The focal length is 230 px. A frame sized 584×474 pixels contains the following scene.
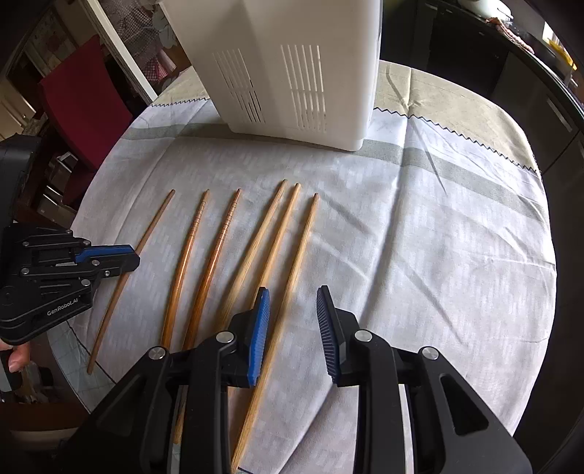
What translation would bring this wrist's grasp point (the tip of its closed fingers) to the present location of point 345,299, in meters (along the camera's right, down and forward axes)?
(0.035, 0.001, 0.008)

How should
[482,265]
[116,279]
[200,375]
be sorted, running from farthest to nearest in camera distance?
[116,279] > [482,265] > [200,375]

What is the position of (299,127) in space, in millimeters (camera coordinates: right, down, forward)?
(8, -92, 167)

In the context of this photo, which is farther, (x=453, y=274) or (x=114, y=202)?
(x=114, y=202)

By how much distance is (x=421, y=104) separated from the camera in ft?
0.61

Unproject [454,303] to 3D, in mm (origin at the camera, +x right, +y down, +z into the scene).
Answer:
(114, 44, 122)

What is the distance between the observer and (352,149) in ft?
0.56

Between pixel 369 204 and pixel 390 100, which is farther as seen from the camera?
pixel 390 100

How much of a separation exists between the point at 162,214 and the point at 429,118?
0.29 metres

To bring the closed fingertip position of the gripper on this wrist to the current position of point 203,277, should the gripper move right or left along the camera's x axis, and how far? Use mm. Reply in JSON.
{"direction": "left", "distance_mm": 66}

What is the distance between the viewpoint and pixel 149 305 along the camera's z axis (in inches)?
6.24

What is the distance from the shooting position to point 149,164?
0.22 m

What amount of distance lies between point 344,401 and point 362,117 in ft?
0.63

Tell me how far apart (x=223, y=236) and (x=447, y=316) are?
0.17 meters

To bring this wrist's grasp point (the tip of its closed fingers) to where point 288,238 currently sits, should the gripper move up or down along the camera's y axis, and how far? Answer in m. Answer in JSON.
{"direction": "up", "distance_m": 0.038}

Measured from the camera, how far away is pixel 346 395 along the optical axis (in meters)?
0.12

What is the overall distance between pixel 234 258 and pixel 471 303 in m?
0.18

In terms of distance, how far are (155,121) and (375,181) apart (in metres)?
0.31

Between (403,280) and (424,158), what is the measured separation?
11.1 cm

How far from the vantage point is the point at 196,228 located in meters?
0.17

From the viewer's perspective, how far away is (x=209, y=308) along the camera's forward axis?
150 mm

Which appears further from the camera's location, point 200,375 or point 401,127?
point 401,127

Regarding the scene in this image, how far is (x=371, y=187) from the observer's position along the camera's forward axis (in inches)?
6.34

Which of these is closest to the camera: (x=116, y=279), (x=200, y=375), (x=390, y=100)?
(x=200, y=375)

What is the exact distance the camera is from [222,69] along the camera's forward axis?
0.12m

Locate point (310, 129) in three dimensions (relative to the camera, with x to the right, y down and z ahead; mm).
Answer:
(16, -89, 165)

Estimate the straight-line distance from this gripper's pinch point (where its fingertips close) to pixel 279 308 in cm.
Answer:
1.6
